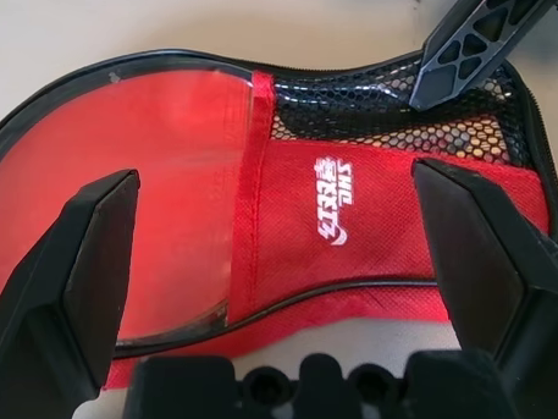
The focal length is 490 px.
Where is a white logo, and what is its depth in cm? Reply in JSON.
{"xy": [333, 199], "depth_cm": 20.3}
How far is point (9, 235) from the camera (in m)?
0.244
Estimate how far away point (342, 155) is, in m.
0.213
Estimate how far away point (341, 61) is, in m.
0.285
